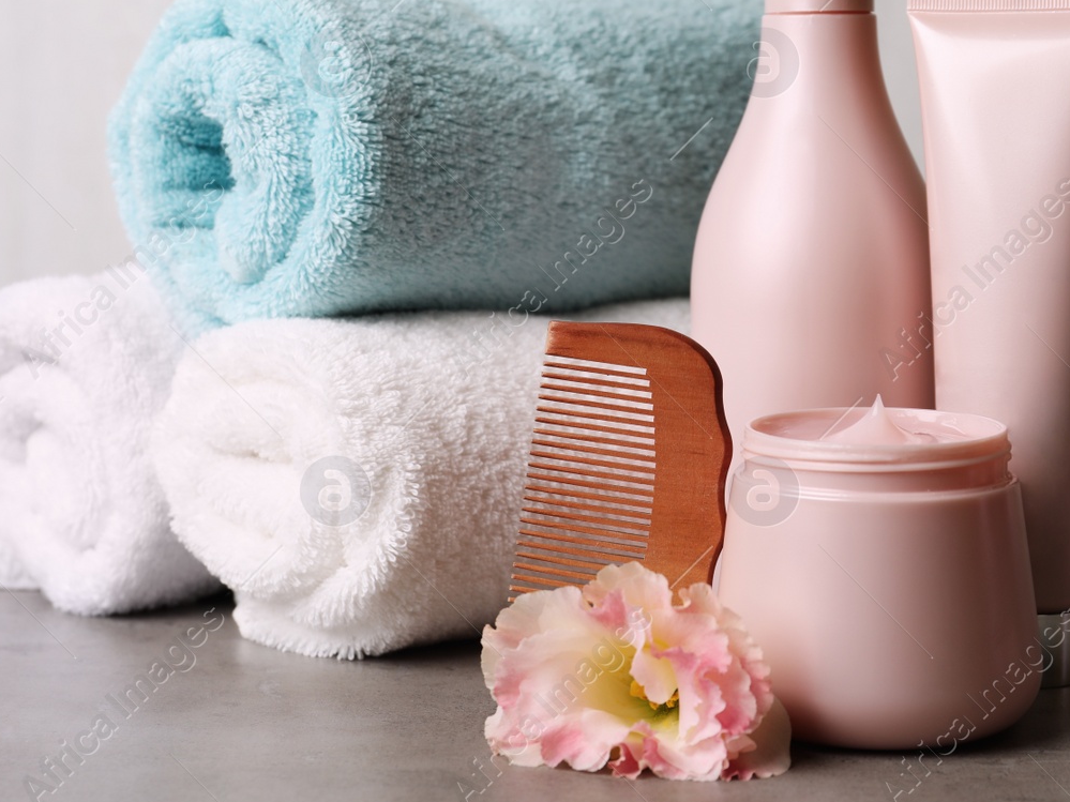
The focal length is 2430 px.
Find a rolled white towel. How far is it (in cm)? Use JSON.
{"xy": [361, 470], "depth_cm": 65.6}
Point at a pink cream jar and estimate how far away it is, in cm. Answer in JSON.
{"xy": [885, 573], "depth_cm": 57.3}
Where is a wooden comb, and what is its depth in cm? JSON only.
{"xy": [623, 458], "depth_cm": 63.7}
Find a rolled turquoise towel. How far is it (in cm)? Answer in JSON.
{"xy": [424, 145], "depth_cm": 68.1}
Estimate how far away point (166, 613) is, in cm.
74.1
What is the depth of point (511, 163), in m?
0.71
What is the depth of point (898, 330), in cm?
64.2
